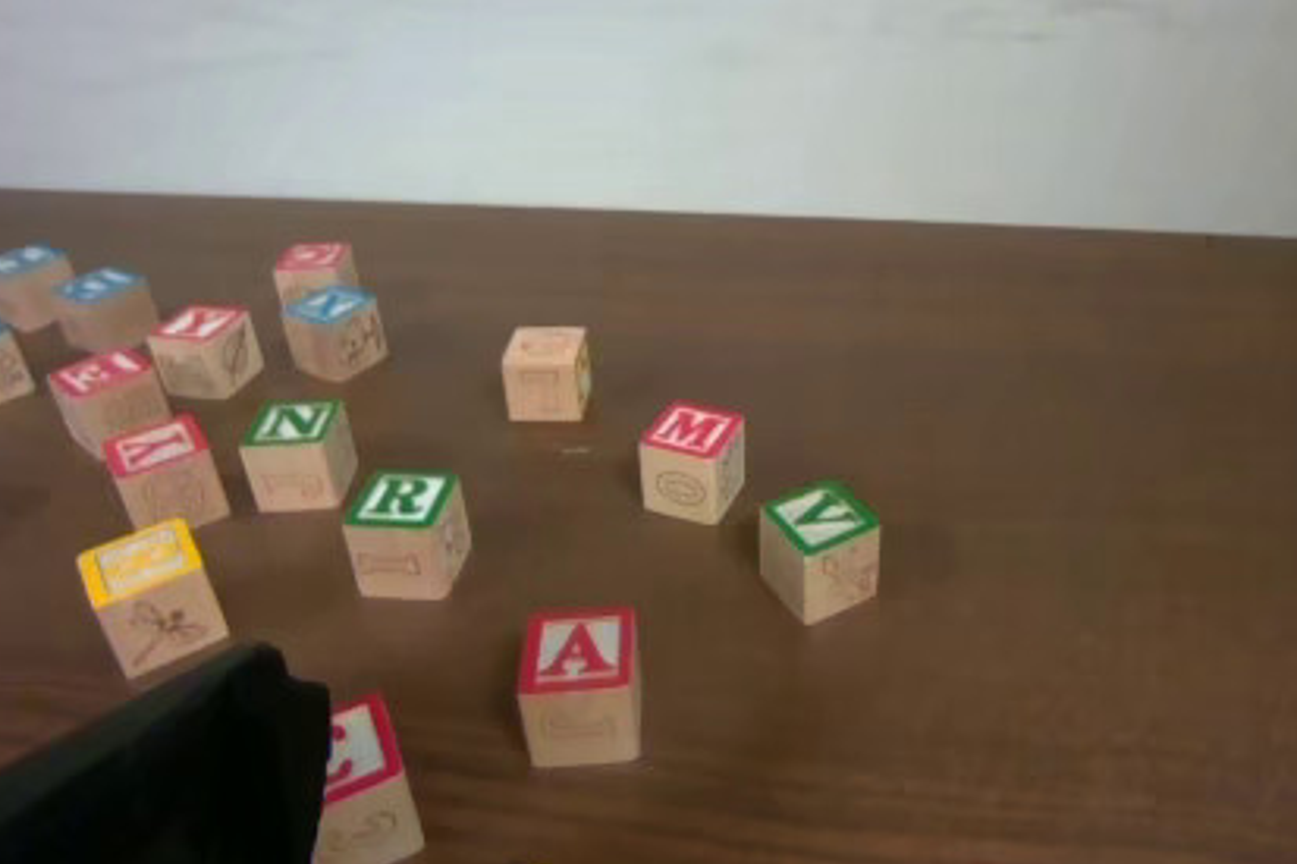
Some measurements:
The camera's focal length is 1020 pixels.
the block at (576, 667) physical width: 3.2 centimetres
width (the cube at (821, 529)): 3.8 centimetres
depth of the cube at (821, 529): 32.8 centimetres
